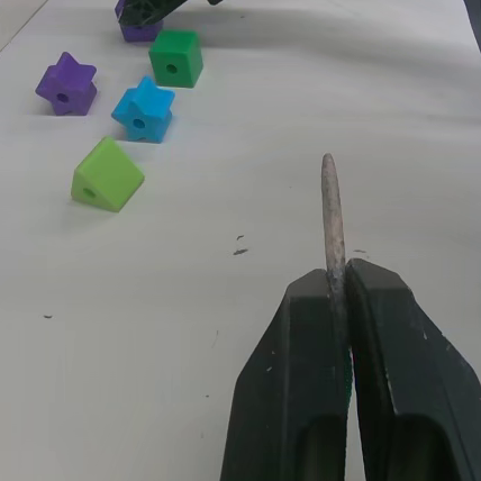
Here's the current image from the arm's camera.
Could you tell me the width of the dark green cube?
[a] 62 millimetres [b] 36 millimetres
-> [b]
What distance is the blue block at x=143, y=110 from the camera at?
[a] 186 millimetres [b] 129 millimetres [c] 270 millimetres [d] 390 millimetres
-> [c]
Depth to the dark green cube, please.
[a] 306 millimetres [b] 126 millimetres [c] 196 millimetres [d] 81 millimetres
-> [a]
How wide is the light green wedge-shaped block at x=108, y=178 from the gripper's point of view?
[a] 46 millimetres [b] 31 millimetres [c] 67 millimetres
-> [b]
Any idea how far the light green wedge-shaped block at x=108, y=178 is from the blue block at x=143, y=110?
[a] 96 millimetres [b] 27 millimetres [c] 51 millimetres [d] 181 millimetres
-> [c]
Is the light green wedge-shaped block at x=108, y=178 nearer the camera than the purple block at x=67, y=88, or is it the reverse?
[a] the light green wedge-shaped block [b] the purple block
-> [a]
